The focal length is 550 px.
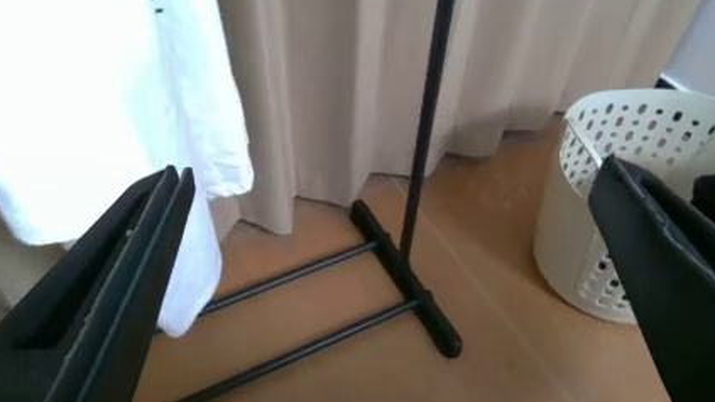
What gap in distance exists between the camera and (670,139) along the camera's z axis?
3.776ft

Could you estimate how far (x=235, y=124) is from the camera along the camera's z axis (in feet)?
2.452

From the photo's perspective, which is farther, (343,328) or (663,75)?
(663,75)

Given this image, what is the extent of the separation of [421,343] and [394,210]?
1.118 ft

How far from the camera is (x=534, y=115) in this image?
4.738 ft

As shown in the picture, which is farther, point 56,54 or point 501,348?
point 501,348

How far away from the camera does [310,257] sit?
1.190 meters

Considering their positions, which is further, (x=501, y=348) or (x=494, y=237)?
(x=494, y=237)

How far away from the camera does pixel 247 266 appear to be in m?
1.166

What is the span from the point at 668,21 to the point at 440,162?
67.7cm

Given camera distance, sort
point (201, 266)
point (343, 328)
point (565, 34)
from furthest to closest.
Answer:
point (565, 34) > point (343, 328) > point (201, 266)

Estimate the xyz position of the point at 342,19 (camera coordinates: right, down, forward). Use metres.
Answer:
(-0.025, -0.300, 0.913)

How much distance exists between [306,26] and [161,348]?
0.642 metres

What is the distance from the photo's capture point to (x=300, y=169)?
119.1cm

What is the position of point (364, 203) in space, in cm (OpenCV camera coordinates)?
(1.5, 0.5, 126.1)

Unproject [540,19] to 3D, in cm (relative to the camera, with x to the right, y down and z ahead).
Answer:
(38.6, -38.6, 117.6)

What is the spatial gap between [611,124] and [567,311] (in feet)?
1.305

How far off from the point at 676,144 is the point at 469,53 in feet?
1.539

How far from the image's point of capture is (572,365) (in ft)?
3.422

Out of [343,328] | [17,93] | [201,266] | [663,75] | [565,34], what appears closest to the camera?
[17,93]

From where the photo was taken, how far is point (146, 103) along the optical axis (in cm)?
50.9

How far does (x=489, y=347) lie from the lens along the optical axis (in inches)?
41.89

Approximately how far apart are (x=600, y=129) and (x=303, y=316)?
2.365 ft
